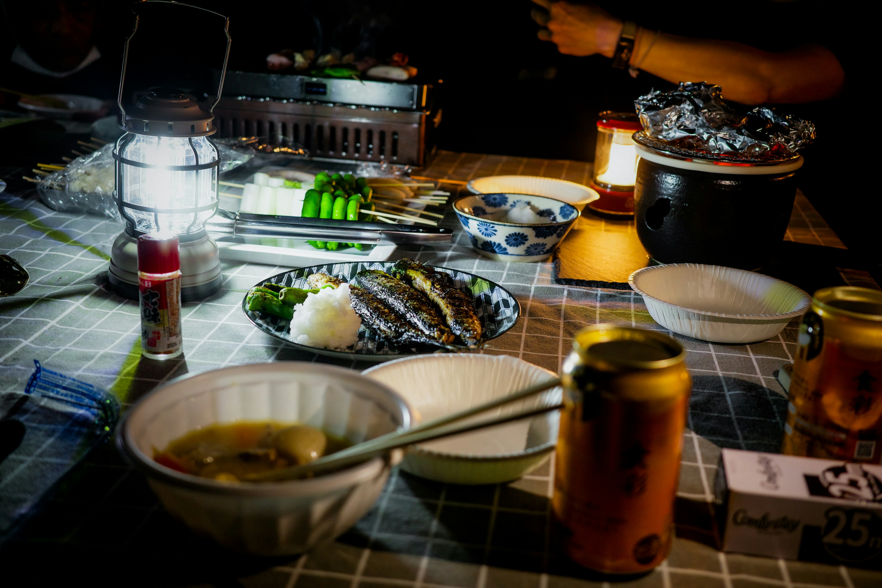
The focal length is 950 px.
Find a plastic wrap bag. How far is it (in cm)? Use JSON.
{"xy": [102, 180], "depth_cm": 106.1}
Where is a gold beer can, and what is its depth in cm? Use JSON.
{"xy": [621, 448], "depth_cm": 47.1}
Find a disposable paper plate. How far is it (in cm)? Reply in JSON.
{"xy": [465, 394], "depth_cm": 63.9}
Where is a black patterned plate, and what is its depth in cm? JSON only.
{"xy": [369, 341], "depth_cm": 74.3}
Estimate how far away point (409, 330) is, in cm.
73.2
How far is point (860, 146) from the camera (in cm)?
150.3
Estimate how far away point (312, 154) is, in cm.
137.0
